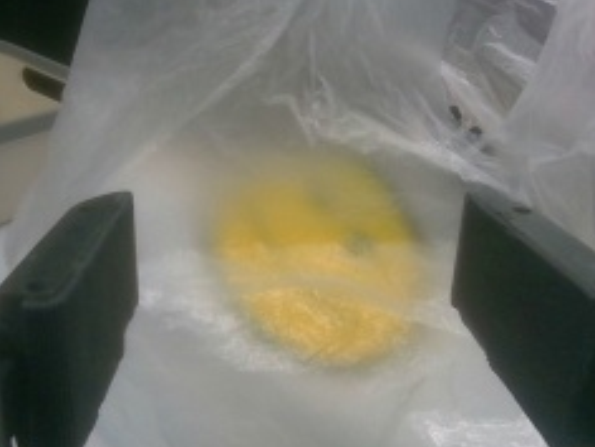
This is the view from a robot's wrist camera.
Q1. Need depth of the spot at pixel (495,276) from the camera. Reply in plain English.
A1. I'd estimate 9.3 cm.

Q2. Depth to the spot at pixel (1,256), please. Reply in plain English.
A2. Estimated at 37.2 cm.

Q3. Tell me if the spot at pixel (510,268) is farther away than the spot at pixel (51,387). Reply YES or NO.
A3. YES

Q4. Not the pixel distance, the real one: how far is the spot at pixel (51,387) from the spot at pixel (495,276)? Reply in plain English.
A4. It comes to 6.9 cm.

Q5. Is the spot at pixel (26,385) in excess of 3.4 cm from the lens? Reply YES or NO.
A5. YES

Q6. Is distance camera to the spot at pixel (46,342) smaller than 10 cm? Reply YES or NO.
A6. YES

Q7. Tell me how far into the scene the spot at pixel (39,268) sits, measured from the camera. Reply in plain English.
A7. Approximately 7.3 cm.

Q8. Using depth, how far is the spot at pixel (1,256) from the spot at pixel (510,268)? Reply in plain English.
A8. Roughly 37.4 cm.

